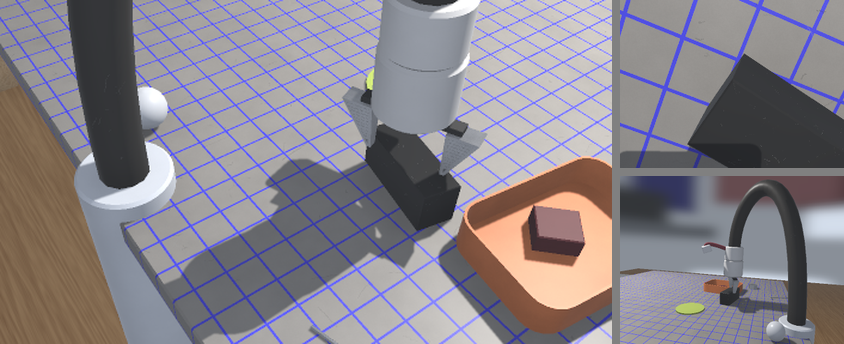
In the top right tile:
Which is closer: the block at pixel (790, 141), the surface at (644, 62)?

the block at pixel (790, 141)

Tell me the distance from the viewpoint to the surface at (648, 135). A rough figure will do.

22 cm

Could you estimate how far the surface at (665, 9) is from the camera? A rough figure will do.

19 cm

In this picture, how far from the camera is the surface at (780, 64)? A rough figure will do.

19 cm

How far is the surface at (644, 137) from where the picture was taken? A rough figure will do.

22 cm

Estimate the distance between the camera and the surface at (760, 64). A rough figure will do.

19 cm

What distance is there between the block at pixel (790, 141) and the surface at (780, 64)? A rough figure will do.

5 cm

